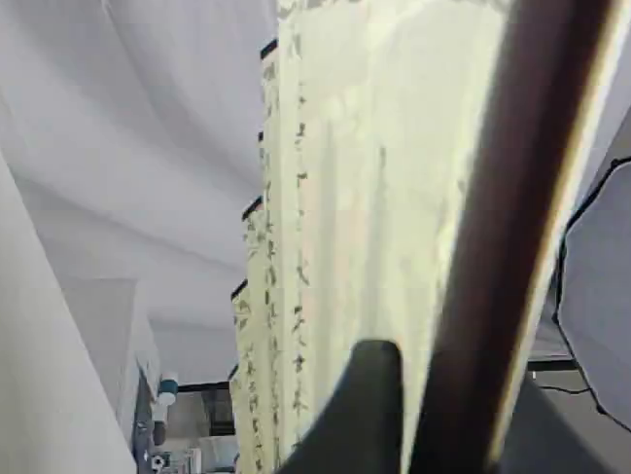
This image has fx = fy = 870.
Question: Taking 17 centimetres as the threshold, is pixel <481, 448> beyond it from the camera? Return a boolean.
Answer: False

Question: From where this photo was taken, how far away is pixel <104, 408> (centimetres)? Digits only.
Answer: 62.9

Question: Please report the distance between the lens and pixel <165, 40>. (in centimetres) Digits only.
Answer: 136.9

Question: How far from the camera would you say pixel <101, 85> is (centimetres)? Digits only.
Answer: 141.9

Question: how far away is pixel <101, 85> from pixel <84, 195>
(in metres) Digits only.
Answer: 0.252

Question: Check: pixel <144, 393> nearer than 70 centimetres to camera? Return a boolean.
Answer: False

